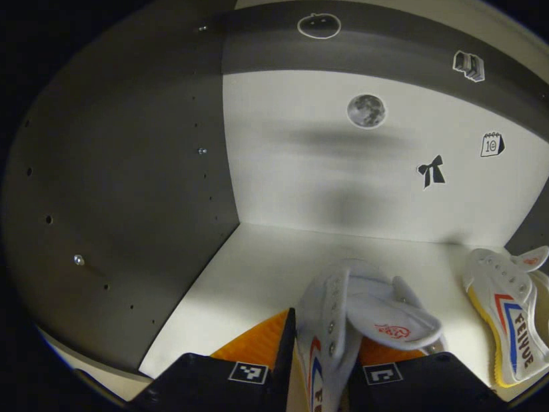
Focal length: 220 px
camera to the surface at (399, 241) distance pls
Around 27.1cm.
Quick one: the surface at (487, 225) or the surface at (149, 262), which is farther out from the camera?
The surface at (487, 225).
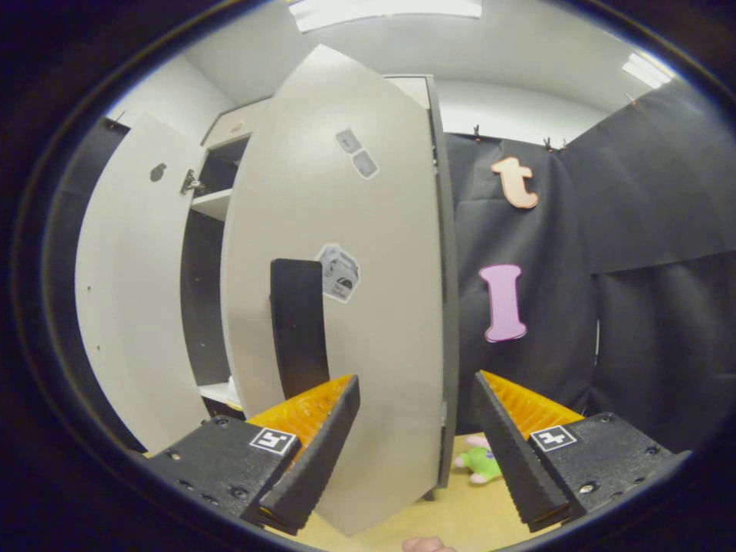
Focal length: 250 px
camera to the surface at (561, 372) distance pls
Around 66.1cm.
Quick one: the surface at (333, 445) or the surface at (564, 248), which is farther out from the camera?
The surface at (564, 248).
